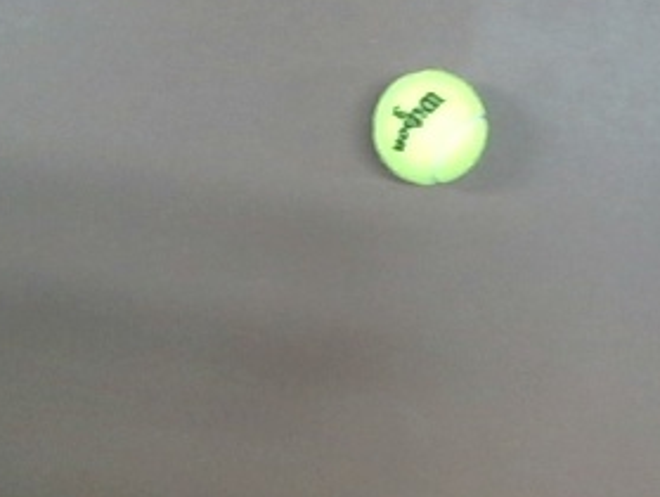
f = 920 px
Give me the depth of the point at (507, 384). In mm, please. Number only.
599
Compute the depth of the point at (162, 401) in camera coordinates. In mm, please. Number only.
643
Give me the range from the camera to the point at (79, 152). In mm, please. Number only.
629
